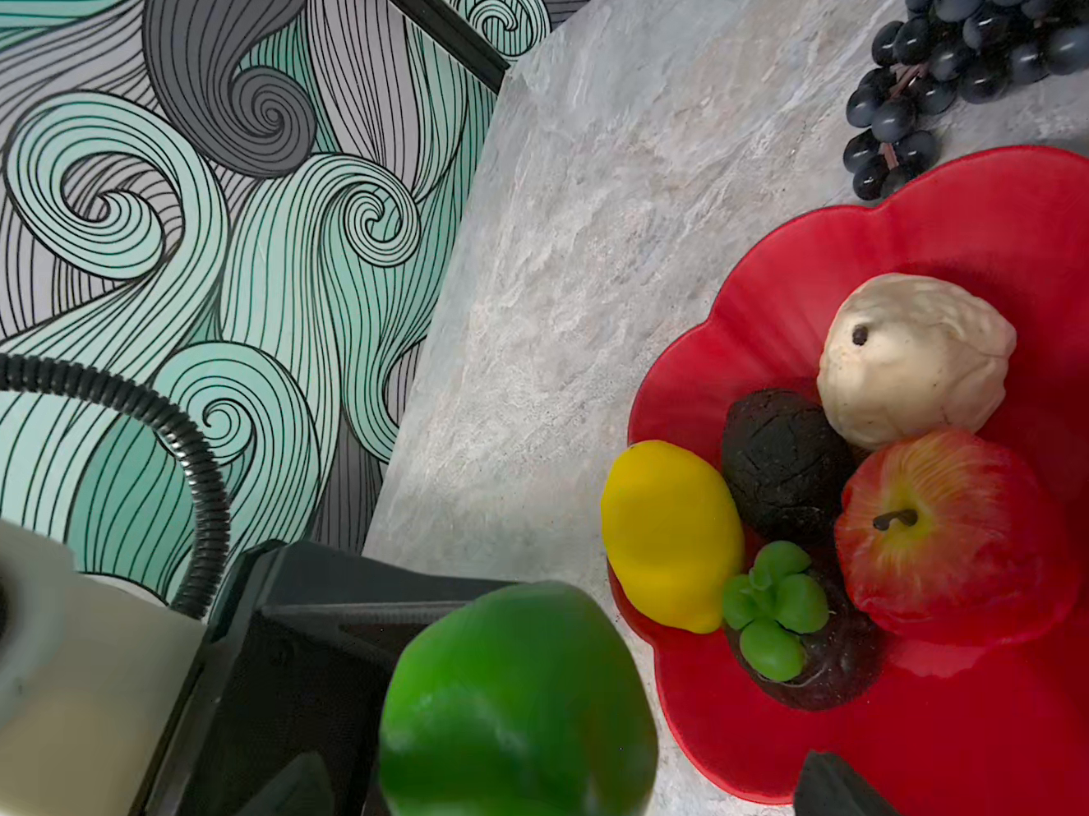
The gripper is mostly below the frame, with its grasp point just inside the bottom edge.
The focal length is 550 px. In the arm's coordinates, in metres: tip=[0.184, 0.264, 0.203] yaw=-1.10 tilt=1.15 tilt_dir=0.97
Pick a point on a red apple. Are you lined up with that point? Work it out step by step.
Red apple: at (954, 529)
Going straight down, the gripper lands at: (556, 785)
Error right in the image ≈ 0.045 m
Error up in the image ≈ 0.066 m
Image right, in the arm's axes = (cos(yaw), sin(yaw)) = (cos(-1.10), sin(-1.10)) = (0.454, -0.891)
Image up, in the arm's axes = (-sin(yaw), cos(yaw)) = (0.891, 0.454)
Move = error right × image right + error up × image up = 0.045 × (0.454, -0.891) + 0.066 × (0.891, 0.454) = (0.079, -0.010) m
Target = tip + move = (0.184, 0.264) + (0.079, -0.010) = (0.263, 0.254) m
Distance to move = √(0.079² + (-0.010)²) = 0.080 m
Lined up (within 0.02 m)? 0.080 ≥ 0.02, so no
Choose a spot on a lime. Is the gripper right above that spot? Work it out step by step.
Lime: at (519, 743)
Going straight down, the gripper lands at: (556, 785)
Error right in the image ≈ 0.012 m, after correcting for the viewing angle (in raw pixels, the point is left of the landing spot)
Error up in the image ≈ 0.005 m
Image right, in the arm's axes = (cos(yaw), sin(yaw)) = (cos(-1.10), sin(-1.10)) = (0.454, -0.891)
Image up, in the arm's axes = (-sin(yaw), cos(yaw)) = (0.891, 0.454)
Move = error right × image right + error up × image up = 0.012 × (0.454, -0.891) + 0.005 × (0.891, 0.454) = (0.010, -0.008) m
Target = tip + move = (0.184, 0.264) + (0.010, -0.008) = (0.194, 0.256) m
Distance to move = √(0.010² + (-0.008)²) = 0.013 m
Lined up (within 0.02 m)? 0.013 < 0.02, so yes
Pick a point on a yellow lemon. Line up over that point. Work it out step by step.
Yellow lemon: at (672, 546)
Going straight down, the gripper lands at: (556, 785)
Error right in the image ≈ -0.058 m, after correcting for the viewing angle (in raw pixels, the point is right of the landing spot)
Error up in the image ≈ 0.086 m
Image right, in the arm's axes = (cos(yaw), sin(yaw)) = (cos(-1.10), sin(-1.10)) = (0.454, -0.891)
Image up, in the arm's axes = (-sin(yaw), cos(yaw)) = (0.891, 0.454)
Move = error right × image right + error up × image up = -0.058 × (0.454, -0.891) + 0.086 × (0.891, 0.454) = (0.050, 0.091) m
Target = tip + move = (0.184, 0.264) + (0.050, 0.091) = (0.234, 0.355) m
Distance to move = √(0.050² + 0.091²) = 0.104 m
Already lined up (within 0.02 m)? 0.104 ≥ 0.02, so no
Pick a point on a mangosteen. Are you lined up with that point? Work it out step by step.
Mangosteen: at (814, 644)
Going straight down, the gripper lands at: (556, 785)
Error right in the image ≈ -0.011 m, after correcting for the viewing angle (in raw pixels, the point is right of the landing spot)
Error up in the image ≈ 0.043 m
Image right, in the arm's axes = (cos(yaw), sin(yaw)) = (cos(-1.10), sin(-1.10)) = (0.454, -0.891)
Image up, in the arm's axes = (-sin(yaw), cos(yaw)) = (0.891, 0.454)
Move = error right × image right + error up × image up = -0.011 × (0.454, -0.891) + 0.043 × (0.891, 0.454) = (0.033, 0.029) m
Target = tip + move = (0.184, 0.264) + (0.033, 0.029) = (0.217, 0.293) m
Distance to move = √(0.033² + 0.029²) = 0.044 m
Lined up (within 0.02 m)? 0.044 ≥ 0.02, so no
